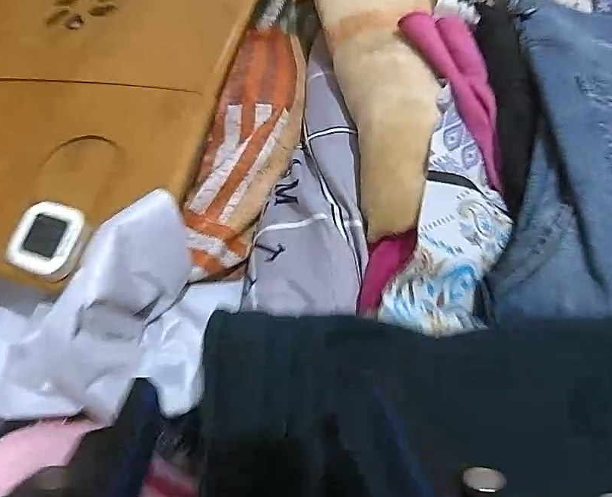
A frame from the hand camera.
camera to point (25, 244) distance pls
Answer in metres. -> 0.24 meters
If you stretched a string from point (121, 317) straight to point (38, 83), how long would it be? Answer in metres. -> 0.22 meters
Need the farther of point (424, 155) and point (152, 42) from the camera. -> Point (152, 42)
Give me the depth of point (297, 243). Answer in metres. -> 0.30 meters
